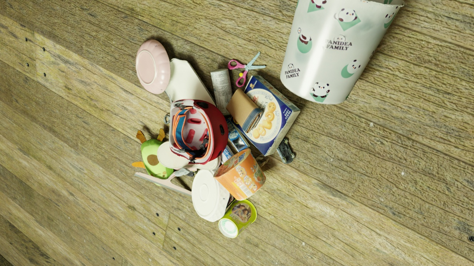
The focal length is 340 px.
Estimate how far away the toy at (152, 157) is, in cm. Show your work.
Opposite edges: (161, 128), (161, 178)
Actual span parallel to the image plane ≈ 20.0 cm
Apparent span = 178 - 128 = 50 px
Depth = focal length × actual span / apparent span = 340 × 20.0 / 50 = 136.0 cm
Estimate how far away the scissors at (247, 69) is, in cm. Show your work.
Opposite edges: (227, 66), (260, 53)
Actual span parallel to the image plane ≈ 10.9 cm
Apparent span = √((260 - 227)² + (66 - 53)²) = 35 px
Depth = focal length × actual span / apparent span = 340 × 10.9 / 35 = 105.9 cm
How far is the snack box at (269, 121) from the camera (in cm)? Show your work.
Opposite edges: (244, 89), (289, 129)
Actual span parallel to the image plane ≈ 18.4 cm
Apparent span = √((289 - 244)² + (129 - 89)²) = 60 px
Depth = focal length × actual span / apparent span = 340 × 18.4 / 60 = 104.3 cm
